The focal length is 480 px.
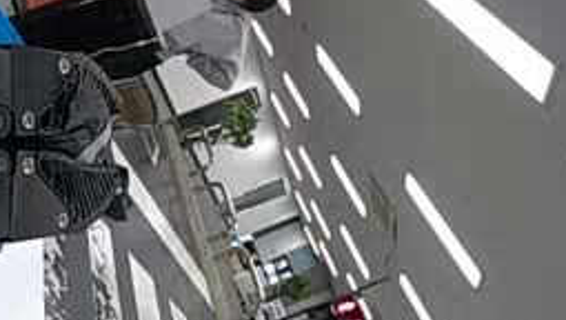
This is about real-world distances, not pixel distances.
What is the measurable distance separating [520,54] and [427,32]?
1.127 m

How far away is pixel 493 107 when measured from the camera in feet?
10.407

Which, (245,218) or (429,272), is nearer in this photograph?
(429,272)

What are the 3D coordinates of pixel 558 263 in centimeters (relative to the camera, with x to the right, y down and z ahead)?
(174.8, 65.5, 310.9)

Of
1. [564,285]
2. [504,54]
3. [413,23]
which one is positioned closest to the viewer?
[504,54]

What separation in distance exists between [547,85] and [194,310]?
431.6 centimetres

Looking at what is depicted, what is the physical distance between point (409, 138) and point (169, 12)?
10.641 feet

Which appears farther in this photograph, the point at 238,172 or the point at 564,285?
the point at 238,172

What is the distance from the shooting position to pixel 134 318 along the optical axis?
3387mm

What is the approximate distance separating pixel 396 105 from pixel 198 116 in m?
4.404

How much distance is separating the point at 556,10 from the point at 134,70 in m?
2.052

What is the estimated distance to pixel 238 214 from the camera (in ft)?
25.530

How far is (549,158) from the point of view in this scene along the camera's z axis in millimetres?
2824

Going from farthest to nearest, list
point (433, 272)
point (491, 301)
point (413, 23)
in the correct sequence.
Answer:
1. point (433, 272)
2. point (491, 301)
3. point (413, 23)

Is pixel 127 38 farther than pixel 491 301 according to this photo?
No

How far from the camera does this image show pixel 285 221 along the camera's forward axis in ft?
25.647

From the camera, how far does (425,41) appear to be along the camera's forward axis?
369.4 centimetres

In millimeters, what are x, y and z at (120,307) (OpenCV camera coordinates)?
(-1074, 975, 3200)

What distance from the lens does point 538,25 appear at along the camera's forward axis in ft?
8.218

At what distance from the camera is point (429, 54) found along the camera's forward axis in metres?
3.711

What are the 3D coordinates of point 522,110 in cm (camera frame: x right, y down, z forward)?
(143.5, -30.2, 289.6)

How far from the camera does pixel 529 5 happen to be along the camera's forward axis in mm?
2509

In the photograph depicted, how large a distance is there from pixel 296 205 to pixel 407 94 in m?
3.897
